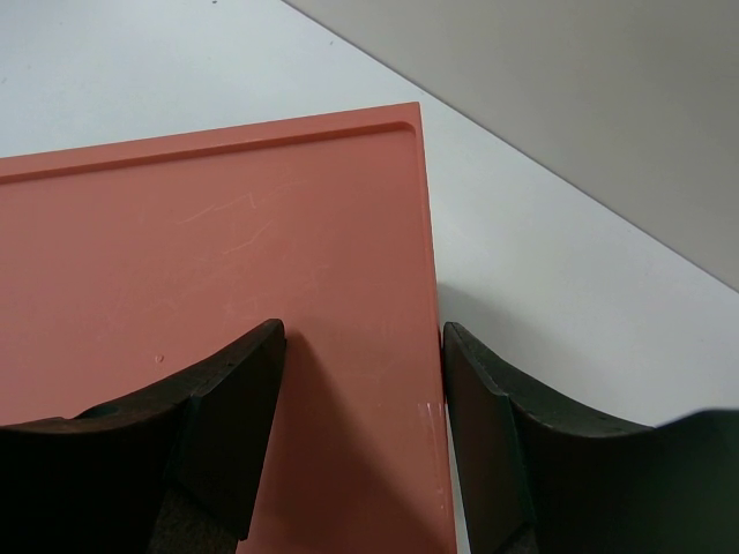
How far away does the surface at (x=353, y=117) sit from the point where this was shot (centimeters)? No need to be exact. 16 centimeters
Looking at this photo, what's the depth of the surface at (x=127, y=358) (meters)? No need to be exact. 0.15 meters
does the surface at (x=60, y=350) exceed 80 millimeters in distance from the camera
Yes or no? yes
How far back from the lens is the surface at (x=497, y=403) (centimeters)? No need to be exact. 8 centimeters
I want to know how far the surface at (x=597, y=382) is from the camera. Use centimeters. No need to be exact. 33 centimeters
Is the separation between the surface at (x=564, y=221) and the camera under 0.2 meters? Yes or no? no
